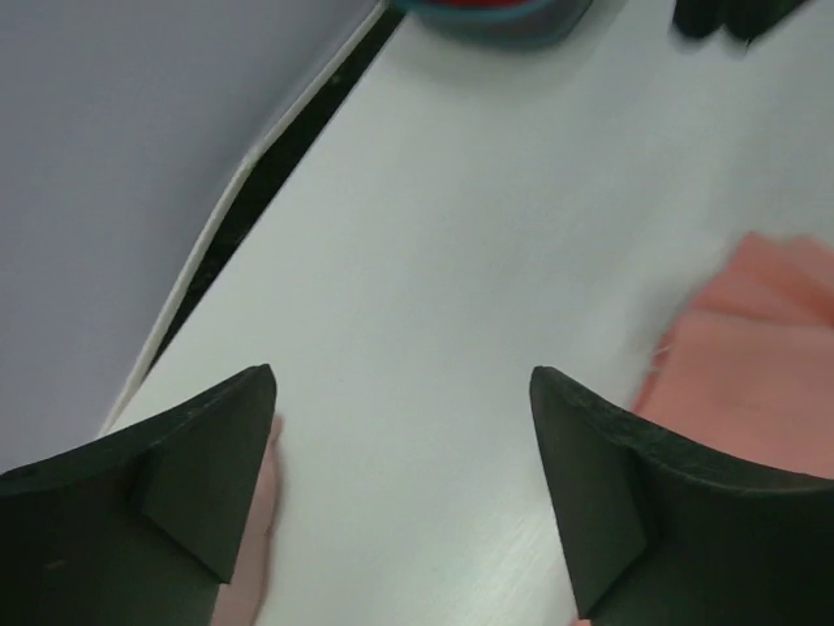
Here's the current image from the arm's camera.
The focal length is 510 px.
Straight-line range from the fingertips to the mauve-pink skirt at (x=261, y=522): 38 cm.
Relative to the gripper, the salmon-coral skirt at (x=756, y=352) is on the right.
The forward offset of the salmon-coral skirt at (x=756, y=352) from the gripper's fingertips along the gripper's pointing direction is 12 cm.
